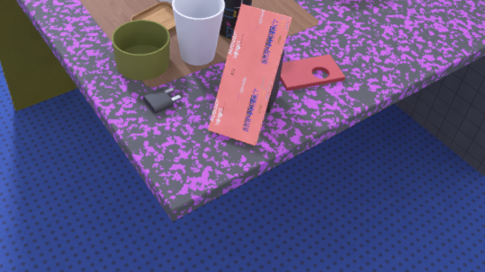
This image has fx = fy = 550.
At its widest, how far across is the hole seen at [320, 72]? 3.3 centimetres
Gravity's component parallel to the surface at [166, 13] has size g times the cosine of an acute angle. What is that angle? 90 degrees
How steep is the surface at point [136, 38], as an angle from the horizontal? 88 degrees
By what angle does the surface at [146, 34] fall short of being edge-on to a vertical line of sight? 2 degrees
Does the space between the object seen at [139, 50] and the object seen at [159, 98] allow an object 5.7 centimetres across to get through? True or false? false
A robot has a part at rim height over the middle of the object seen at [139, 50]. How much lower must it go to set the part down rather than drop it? 5.4 centimetres
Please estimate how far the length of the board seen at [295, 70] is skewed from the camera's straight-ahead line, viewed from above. 67 degrees
